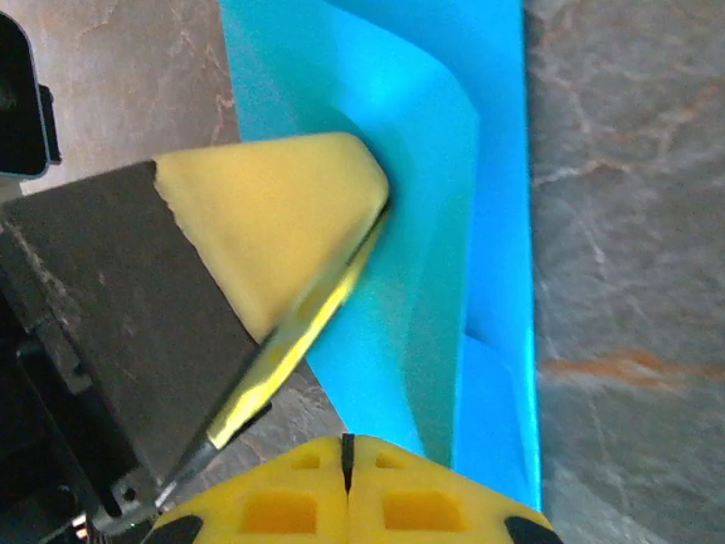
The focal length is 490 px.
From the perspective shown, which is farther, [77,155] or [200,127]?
[77,155]

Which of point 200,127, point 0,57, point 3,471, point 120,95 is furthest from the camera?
point 120,95

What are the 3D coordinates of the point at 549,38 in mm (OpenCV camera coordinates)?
(28, -35, 74)

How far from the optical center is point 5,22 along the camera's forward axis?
12.4 centimetres

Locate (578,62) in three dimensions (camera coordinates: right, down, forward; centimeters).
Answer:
(3.1, -3.1, 7.2)

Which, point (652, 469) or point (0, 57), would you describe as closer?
point (652, 469)

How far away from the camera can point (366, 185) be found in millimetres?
91

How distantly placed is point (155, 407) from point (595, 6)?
0.09 metres

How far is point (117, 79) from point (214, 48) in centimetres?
9.2

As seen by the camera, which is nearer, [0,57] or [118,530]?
[118,530]

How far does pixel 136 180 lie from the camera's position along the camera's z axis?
0.08 m

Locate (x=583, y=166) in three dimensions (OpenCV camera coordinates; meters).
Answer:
(0.034, -0.016, 0.075)

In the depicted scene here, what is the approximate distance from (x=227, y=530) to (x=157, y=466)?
0.093 feet

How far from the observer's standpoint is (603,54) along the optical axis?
0.07 m

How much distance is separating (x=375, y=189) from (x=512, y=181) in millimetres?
25

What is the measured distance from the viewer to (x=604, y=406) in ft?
0.27

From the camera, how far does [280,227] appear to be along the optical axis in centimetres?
8.3

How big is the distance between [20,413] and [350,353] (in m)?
0.07

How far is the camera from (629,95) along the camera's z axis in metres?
0.07

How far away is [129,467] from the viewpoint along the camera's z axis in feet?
0.32

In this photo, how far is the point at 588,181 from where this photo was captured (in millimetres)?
75

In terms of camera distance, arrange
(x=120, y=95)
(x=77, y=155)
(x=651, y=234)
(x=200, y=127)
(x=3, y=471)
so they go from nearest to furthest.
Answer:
(x=651, y=234) < (x=3, y=471) < (x=200, y=127) < (x=120, y=95) < (x=77, y=155)
